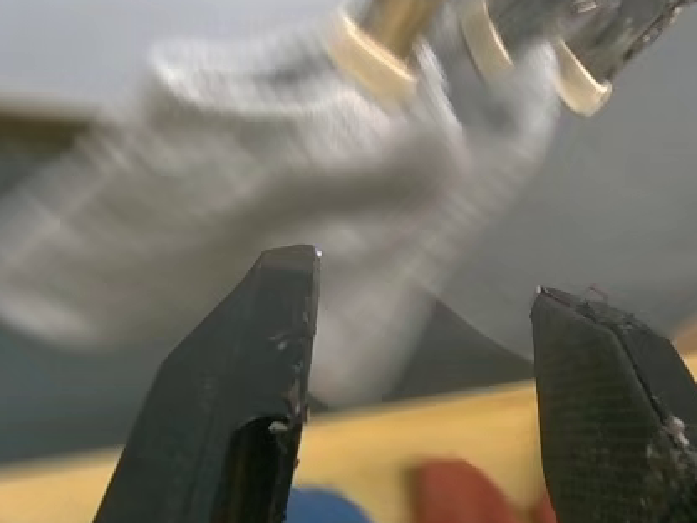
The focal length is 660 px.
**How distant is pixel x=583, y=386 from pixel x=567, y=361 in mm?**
6 millimetres

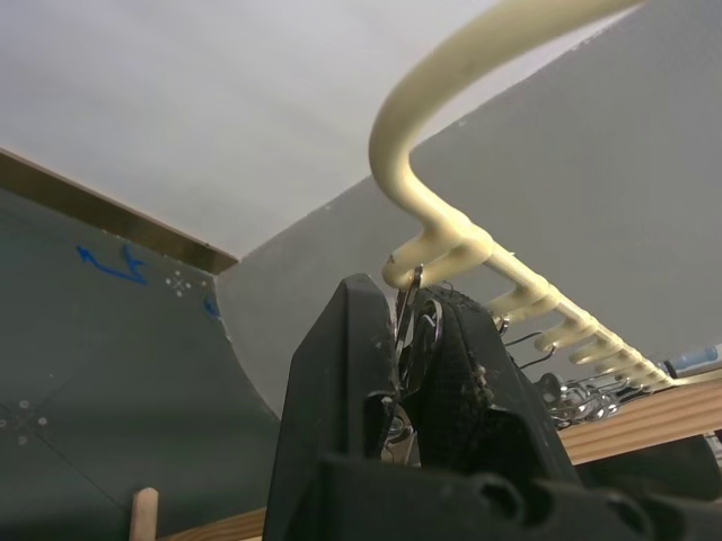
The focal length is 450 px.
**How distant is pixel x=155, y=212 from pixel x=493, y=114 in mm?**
740 millimetres

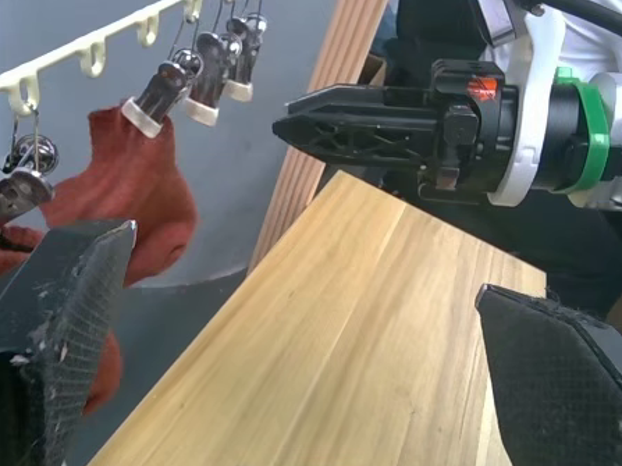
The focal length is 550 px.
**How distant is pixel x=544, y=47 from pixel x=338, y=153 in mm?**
97 millimetres

